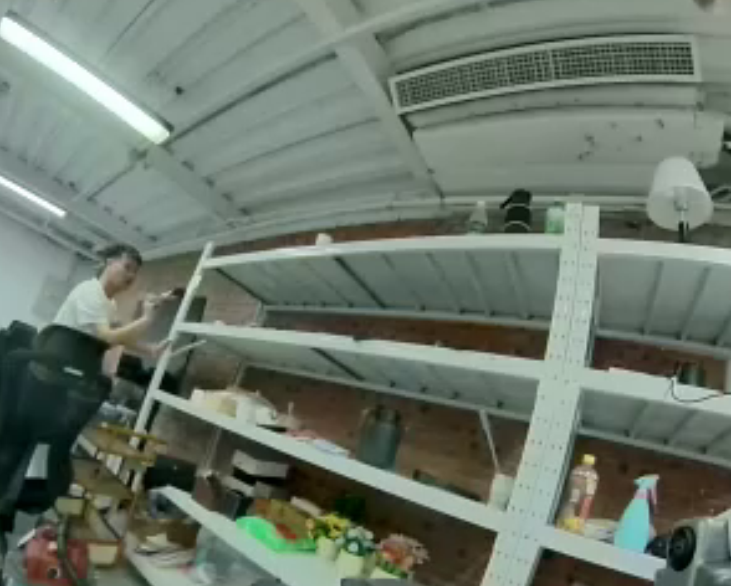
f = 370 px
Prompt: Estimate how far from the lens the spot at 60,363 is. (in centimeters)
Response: Looks like 120.5 cm.

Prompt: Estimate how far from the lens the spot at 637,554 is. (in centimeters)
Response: Looks like 65.1 cm.

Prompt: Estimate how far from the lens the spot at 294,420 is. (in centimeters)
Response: Looks like 170.7 cm.

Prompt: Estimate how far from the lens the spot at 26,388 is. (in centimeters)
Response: Looks like 109.7 cm.

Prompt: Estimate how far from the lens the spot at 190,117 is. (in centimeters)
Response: Looks like 258.4 cm.

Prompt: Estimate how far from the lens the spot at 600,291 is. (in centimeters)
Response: Looks like 133.9 cm.

